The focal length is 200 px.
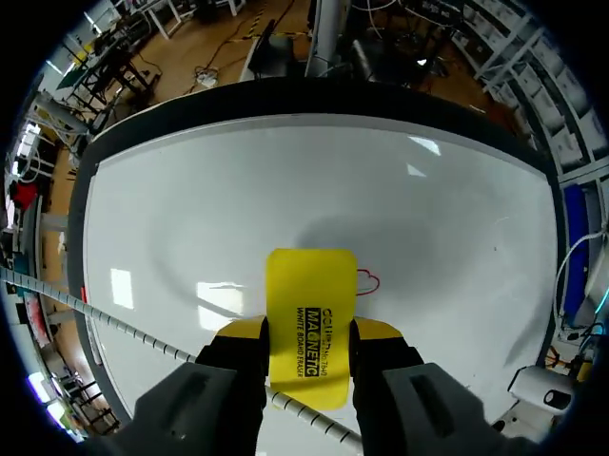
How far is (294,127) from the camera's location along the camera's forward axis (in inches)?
6.70

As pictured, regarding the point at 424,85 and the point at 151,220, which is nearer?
the point at 151,220

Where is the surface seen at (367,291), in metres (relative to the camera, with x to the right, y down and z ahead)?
(0.049, 0.049, 0.157)

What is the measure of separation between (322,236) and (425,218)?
9.9 centimetres

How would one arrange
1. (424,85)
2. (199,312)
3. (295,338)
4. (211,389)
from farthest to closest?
(424,85), (199,312), (295,338), (211,389)

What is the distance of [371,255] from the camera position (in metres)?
0.160

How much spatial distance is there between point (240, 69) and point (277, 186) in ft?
4.855

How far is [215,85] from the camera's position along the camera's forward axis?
1.007 metres

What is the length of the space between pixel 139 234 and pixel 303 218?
179 millimetres

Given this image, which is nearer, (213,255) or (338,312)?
(338,312)

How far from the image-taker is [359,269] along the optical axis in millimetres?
159

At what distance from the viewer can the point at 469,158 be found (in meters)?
0.170

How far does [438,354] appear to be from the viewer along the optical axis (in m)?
0.151

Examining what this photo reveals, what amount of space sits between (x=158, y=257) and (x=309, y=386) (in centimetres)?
17.7

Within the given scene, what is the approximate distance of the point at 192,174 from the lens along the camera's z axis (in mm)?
166

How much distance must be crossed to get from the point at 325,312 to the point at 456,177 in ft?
0.637

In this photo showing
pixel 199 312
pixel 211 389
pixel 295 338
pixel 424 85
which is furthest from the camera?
pixel 424 85

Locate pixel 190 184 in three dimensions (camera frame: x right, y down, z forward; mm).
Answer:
(-114, -46, 165)

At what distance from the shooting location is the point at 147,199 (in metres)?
0.163

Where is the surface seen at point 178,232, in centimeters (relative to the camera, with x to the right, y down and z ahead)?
(-12.3, 0.0, 16.0)

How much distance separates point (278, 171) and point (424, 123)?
17.1cm

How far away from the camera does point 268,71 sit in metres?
0.666
